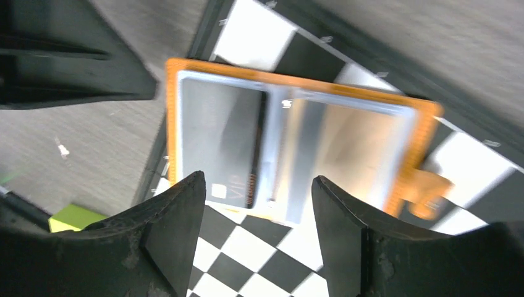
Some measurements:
If each half of the frame held a separate inventory, which half's inventory, left or right, would be missing the whitish card at (346, 154)? Format: JSON

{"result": "left"}

If a wiper moved rightward across the whole photo, which would it pass later, the whitish card at (346, 154) or the grey-blue card at (222, 145)? Format: JSON

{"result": "the whitish card"}

